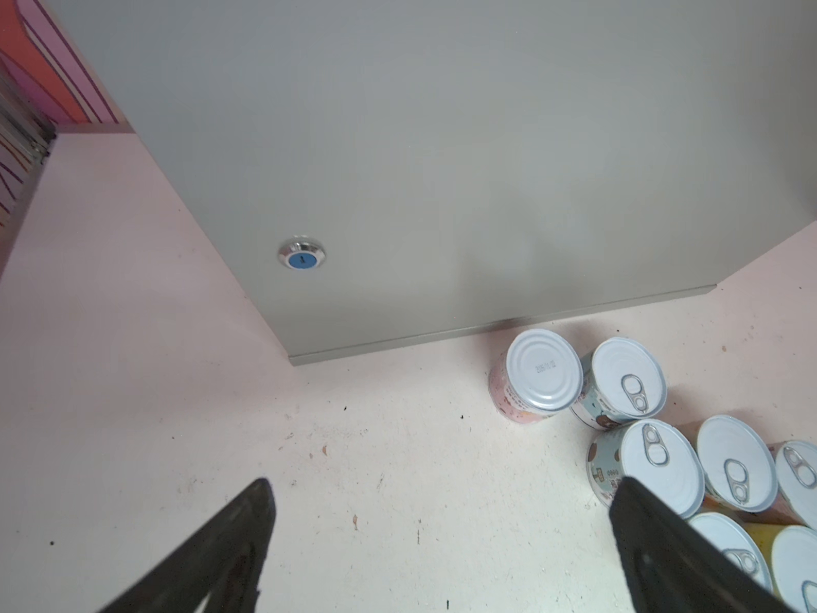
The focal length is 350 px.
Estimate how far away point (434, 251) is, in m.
0.24
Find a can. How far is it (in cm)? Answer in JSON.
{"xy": [537, 376], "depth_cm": 31.9}
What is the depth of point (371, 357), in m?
0.37
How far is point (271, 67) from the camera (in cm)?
12.0
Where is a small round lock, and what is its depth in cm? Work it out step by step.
Pixel: (300, 254)
Opposite edges: (278, 254), (324, 254)
Size in pixels = 324 - 278 = 46 px
Real size ≈ 2.6 cm
Depth = focal length * real size / size in pixels = 350 * 2.6 / 46 = 19.8 cm
